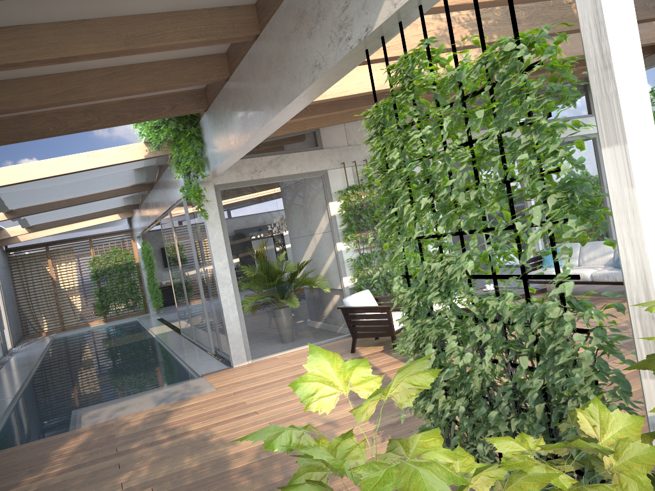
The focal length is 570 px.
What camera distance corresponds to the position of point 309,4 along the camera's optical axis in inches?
148

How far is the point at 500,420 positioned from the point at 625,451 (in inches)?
59.7

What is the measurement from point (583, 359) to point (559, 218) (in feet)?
1.85

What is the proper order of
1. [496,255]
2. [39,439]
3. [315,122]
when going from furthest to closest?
[315,122] > [39,439] > [496,255]

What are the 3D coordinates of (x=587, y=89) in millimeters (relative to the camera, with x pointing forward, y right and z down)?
(11177, 5123, -3069)

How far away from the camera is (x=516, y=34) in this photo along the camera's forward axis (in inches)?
89.9

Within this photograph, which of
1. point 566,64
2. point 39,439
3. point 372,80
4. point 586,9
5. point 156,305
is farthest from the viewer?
point 156,305

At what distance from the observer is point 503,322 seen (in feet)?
8.78

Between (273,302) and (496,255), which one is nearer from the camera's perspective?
(496,255)

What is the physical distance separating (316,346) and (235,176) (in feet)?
24.8

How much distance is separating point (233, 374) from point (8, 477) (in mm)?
3078

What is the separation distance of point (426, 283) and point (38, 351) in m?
14.4

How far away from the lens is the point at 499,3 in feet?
14.9

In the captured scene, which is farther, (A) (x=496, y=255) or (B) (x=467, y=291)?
(B) (x=467, y=291)

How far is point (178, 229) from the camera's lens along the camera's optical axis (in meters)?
10.7

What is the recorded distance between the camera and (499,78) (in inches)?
93.4

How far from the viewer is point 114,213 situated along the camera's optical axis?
16.8 metres

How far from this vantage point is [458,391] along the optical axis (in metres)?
3.07

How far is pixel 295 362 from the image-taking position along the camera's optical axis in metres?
7.76

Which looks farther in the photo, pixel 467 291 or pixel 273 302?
pixel 273 302

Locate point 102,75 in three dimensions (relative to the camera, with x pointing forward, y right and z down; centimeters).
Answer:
(533, -212, -160)

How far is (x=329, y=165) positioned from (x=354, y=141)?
63 cm

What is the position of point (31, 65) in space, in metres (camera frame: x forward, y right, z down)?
(4.18, -2.18, -1.33)
